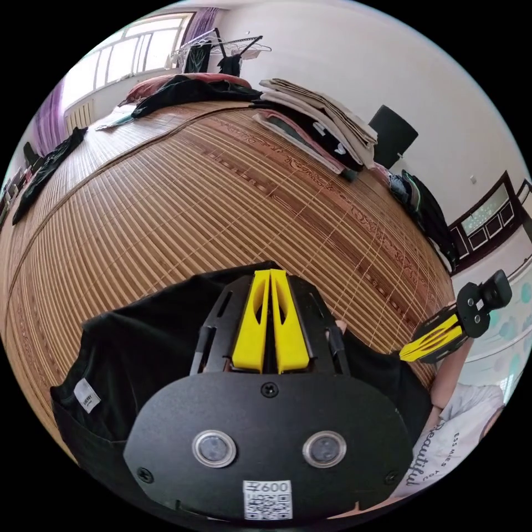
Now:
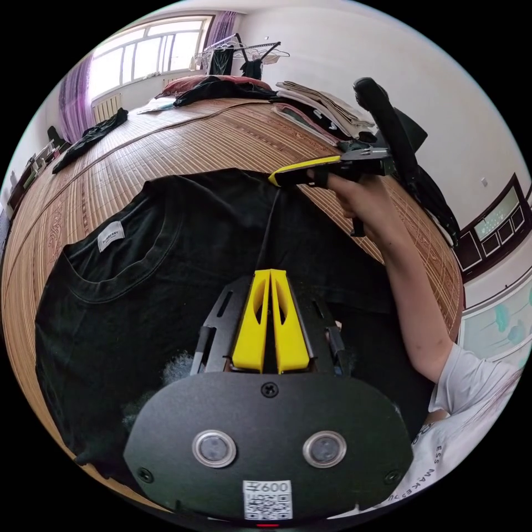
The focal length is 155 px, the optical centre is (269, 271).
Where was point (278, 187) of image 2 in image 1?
hidden
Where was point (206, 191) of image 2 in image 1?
[173, 342]
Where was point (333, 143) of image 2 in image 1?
[337, 171]
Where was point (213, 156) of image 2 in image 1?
[169, 232]
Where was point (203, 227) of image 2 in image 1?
hidden
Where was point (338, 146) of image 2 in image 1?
[343, 173]
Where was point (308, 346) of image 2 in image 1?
on the gripper
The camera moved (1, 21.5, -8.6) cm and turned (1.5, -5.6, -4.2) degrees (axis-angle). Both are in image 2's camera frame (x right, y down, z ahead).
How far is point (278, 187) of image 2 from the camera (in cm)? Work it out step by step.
Same point in image 1: hidden, so can't triangulate
Estimated depth ~ 28.2 cm
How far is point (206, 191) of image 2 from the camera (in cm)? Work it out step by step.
Same point in image 1: (173, 342)
Lens distortion: too large to triangulate
Estimated depth ~ 23.9 cm
